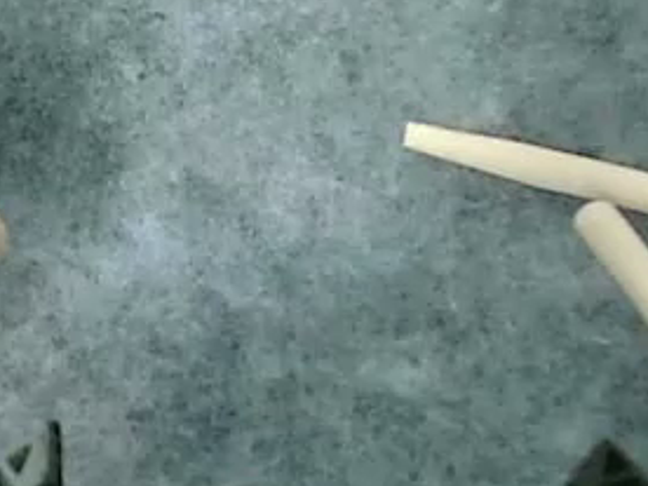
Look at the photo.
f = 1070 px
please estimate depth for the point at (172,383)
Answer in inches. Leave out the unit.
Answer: 6.0
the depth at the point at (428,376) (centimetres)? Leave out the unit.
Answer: 15.5
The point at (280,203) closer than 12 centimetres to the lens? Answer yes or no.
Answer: No.
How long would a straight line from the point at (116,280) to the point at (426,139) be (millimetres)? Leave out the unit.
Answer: 50
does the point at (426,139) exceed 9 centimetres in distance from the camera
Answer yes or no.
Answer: Yes.
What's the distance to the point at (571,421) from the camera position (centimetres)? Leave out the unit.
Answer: 15.5
